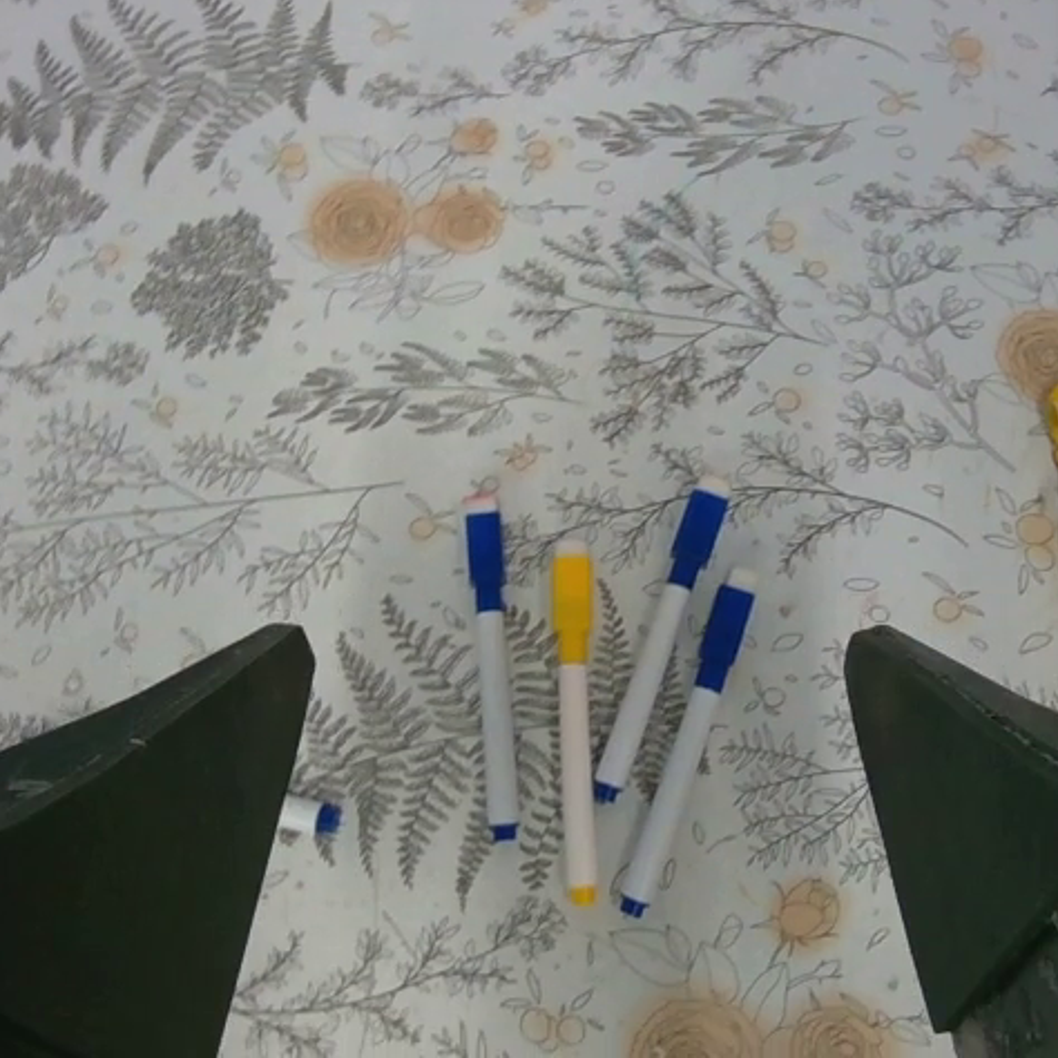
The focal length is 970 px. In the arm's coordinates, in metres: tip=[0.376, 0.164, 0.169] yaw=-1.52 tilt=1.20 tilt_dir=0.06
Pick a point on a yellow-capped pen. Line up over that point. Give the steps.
Yellow-capped pen: pixel (572, 710)
Spot straight below the gripper: (604, 756)
Offset right in the image ≈ -0.010 m
Offset up in the image ≈ 0.015 m
Image right, in the arm's axes = (cos(yaw), sin(yaw)) = (cos(-1.52), sin(-1.52)) = (0.051, -0.999)
Image up, in the arm's axes = (-sin(yaw), cos(yaw)) = (0.999, 0.051)
Move = offset right × image right + offset up × image up = -0.010 × (0.051, -0.999) + 0.015 × (0.999, 0.051) = (0.014, 0.011) m
Goal = tip + move = (0.376, 0.164) + (0.014, 0.011) = (0.390, 0.175) m
Distance to move = √(0.014² + 0.011²) = 0.018 m
Lined up before the move (within 0.02 m)? 0.018 < 0.02, so yes
